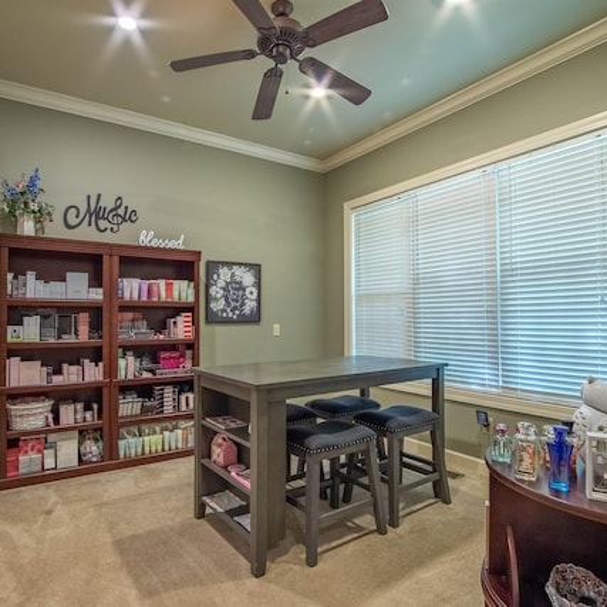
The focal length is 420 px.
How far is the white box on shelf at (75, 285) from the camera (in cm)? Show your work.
Edges: (77, 272), (77, 299)
True size: about 22.5 cm
Apparent size = 299 - 272 = 27 px
Distance from the camera = focal length * true size / apparent size = 420 * 22.5 / 27 = 350.0 cm
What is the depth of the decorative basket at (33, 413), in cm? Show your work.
Edges: (6, 413), (53, 413)
True size: about 35.6 cm
Apparent size = 53 - 6 = 47 px
Distance from the camera = focal length * true size / apparent size = 420 * 35.6 / 47 = 318.1 cm
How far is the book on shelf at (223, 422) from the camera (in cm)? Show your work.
Edges: (204, 418), (248, 425)
True size: about 26.5 cm
Apparent size = sqrt((248 - 204)^2 + (425 - 418)^2) = 45 px
Distance from the camera = focal length * true size / apparent size = 420 * 26.5 / 45 = 247.3 cm
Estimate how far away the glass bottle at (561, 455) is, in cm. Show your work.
Edges: (559, 425), (559, 491)
True size: about 20.9 cm
Apparent size = 491 - 425 = 66 px
Distance from the camera = focal length * true size / apparent size = 420 * 20.9 / 66 = 133.0 cm
